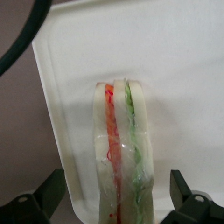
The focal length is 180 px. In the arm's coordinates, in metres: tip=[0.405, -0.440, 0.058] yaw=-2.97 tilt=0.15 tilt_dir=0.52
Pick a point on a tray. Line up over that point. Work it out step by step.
Tray: at (215, 70)
Going straight down, the gripper lands at: (119, 172)
Offset right in the image: about 0.090 m
Offset up in the image: about 0.090 m
Image right, in the arm's axes = (cos(yaw), sin(yaw)) = (cos(-2.97), sin(-2.97)) = (-0.985, -0.171)
Image up, in the arm's axes = (-sin(yaw), cos(yaw)) = (0.171, -0.985)
Move = offset right * image right + offset up * image up = 0.090 * (-0.985, -0.171) + 0.090 * (0.171, -0.985) = (-0.073, -0.104) m
Target = tip + move = (0.405, -0.440) + (-0.073, -0.104) = (0.332, -0.544) m
Length of the move = sqrt((-0.073)^2 + (-0.104)^2) = 0.127 m
Lined up before the move (within 0.02 m)? 0.127 >= 0.02, so no
